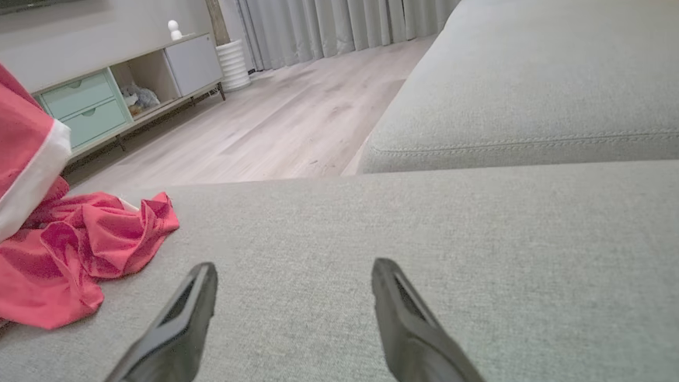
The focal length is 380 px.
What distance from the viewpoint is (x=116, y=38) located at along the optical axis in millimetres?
2519

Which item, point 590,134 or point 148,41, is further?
point 148,41

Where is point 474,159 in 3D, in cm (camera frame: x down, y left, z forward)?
(-3.4, -15.5, 47.9)

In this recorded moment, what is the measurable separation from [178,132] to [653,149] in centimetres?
244.6

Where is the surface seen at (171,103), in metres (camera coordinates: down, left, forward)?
(-0.587, 1.124, 2.544)

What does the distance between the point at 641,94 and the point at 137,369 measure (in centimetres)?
54.5

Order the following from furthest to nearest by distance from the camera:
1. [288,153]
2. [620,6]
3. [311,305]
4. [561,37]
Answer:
1. [288,153]
2. [620,6]
3. [561,37]
4. [311,305]

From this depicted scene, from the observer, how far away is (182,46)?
260.1 cm

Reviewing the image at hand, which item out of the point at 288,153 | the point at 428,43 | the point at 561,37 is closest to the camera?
the point at 561,37

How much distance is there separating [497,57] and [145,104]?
2426 mm

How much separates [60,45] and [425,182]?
2.643 meters

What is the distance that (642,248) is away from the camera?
0.643 ft

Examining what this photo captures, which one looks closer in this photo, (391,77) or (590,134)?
(590,134)

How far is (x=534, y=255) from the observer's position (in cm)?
20.3

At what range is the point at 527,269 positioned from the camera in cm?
19.6

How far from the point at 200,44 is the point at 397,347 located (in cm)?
304.8

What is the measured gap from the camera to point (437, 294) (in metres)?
0.190

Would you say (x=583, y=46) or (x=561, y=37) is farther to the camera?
(x=561, y=37)

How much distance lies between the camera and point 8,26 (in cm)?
190.3

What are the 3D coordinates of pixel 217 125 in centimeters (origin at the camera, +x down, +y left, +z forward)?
(-40.0, 74.2, 234.2)

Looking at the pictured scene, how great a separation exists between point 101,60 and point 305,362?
285.8cm

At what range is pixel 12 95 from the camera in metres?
0.303

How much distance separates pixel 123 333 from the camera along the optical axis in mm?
209
